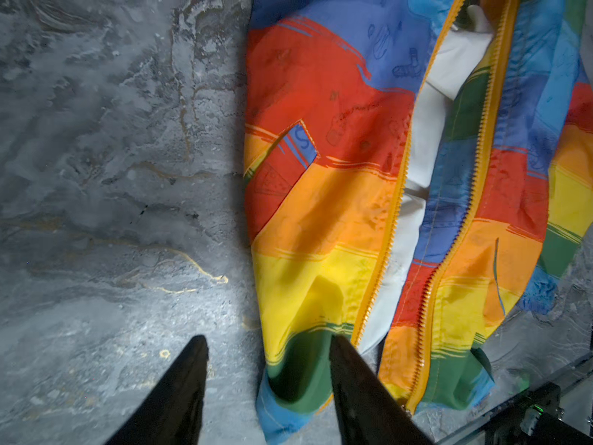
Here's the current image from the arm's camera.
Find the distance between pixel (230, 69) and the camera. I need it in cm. Close to 15.0 cm.
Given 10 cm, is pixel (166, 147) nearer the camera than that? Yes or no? No
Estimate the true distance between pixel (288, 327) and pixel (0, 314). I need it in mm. Close to 146 mm.
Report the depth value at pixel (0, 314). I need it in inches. Roughly 4.2 in from the viewpoint.
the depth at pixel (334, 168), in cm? Around 16.3 cm.
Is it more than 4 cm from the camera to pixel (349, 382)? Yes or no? Yes
